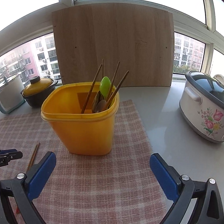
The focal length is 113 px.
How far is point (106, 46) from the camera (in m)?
0.400
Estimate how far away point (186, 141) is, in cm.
26.6
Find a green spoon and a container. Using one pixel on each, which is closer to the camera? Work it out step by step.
Green spoon: at (104, 87), depth ≈ 22.9 cm
Container: at (82, 127), depth ≈ 18.2 cm
Compare the depths: 18.2 < 22.9
Closer: container
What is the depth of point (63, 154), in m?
0.276
